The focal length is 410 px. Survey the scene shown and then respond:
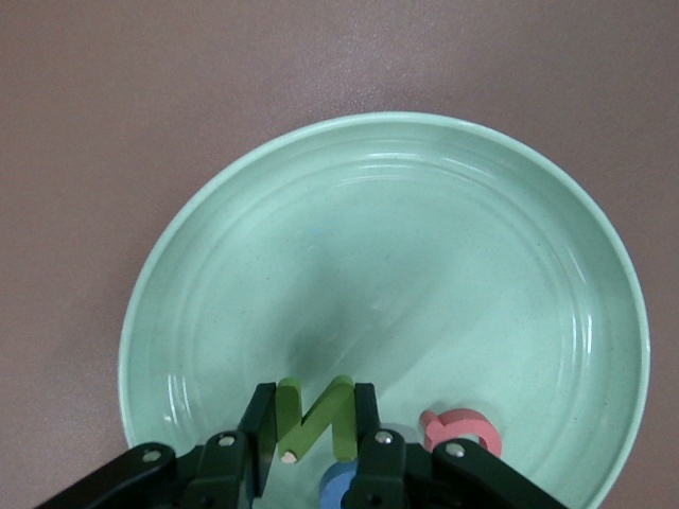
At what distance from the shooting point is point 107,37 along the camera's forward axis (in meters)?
0.153

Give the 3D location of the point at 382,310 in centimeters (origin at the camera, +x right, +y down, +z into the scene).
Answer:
(1.7, 2.3, 17.2)

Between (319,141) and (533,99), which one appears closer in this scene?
(319,141)

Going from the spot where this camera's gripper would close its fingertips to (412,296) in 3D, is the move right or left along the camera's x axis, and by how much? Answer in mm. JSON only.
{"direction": "right", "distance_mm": 40}

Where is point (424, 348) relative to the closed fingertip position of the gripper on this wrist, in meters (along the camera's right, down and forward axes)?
(0.046, -0.020, 0.011)

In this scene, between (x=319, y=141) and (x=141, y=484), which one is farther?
(x=319, y=141)

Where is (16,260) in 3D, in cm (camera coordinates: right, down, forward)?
(-13.1, 0.2, 16.4)

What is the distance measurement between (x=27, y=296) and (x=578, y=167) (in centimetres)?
23.3

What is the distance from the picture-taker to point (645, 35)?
16.2cm

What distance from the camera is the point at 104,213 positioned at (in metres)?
0.163

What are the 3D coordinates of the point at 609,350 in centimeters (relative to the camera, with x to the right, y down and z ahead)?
(10.8, 3.8, 16.4)

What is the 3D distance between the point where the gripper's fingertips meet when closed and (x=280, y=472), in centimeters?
4.2

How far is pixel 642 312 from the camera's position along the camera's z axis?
15.1 centimetres

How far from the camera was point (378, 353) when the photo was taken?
17.5 centimetres

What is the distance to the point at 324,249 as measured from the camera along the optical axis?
6.54 inches

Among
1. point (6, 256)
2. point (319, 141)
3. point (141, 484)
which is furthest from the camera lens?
point (6, 256)

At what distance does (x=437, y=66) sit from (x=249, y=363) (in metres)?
0.142

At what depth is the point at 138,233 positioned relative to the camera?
6.49 inches

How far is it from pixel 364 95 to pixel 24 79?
0.422ft

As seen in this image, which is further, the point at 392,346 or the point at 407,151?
the point at 392,346

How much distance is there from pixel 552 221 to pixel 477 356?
0.210 ft

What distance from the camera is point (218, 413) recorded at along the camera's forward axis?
0.564ft

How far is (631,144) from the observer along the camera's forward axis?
169mm

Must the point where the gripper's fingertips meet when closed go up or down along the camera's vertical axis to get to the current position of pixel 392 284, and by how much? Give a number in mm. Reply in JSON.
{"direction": "up", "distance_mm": 48}

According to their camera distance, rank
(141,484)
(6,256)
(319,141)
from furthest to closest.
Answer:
(6,256) → (319,141) → (141,484)

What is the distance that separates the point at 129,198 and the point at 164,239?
0.039 m
